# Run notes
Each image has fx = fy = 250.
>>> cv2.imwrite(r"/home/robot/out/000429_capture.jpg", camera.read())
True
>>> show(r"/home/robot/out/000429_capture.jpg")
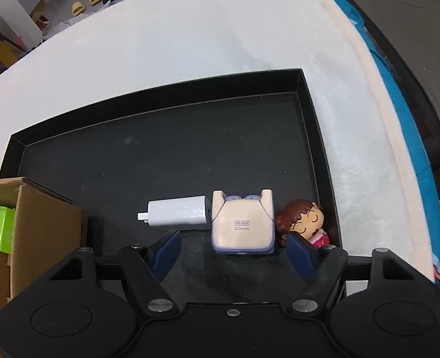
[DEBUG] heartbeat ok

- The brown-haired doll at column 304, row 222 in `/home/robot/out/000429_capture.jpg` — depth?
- 16.9 cm
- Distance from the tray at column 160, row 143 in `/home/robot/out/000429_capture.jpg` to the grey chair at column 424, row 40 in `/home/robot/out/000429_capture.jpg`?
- 47.0 cm
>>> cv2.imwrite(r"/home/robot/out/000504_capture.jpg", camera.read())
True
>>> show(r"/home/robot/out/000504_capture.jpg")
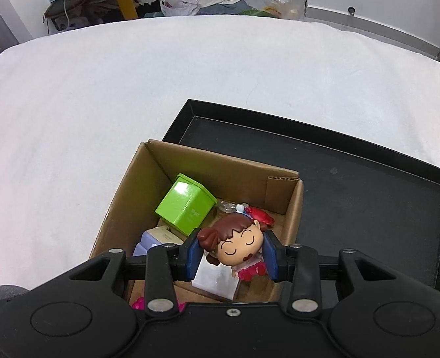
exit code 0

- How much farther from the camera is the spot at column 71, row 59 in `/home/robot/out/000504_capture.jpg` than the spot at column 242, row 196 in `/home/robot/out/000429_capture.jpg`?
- 31.4 cm
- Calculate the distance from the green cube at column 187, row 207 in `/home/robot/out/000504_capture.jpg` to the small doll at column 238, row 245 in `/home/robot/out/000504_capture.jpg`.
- 12.8 cm
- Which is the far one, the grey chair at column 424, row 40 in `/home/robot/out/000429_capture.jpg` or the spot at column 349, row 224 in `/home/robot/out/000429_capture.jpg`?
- The grey chair at column 424, row 40 in `/home/robot/out/000429_capture.jpg`
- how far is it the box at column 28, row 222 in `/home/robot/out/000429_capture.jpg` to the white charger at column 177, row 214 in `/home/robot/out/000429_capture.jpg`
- 12.3 cm
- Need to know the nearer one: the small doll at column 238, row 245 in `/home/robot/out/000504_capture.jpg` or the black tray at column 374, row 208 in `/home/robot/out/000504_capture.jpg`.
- The small doll
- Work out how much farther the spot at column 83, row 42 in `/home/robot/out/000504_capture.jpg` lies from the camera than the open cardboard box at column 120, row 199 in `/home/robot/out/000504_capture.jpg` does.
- 34.3 cm
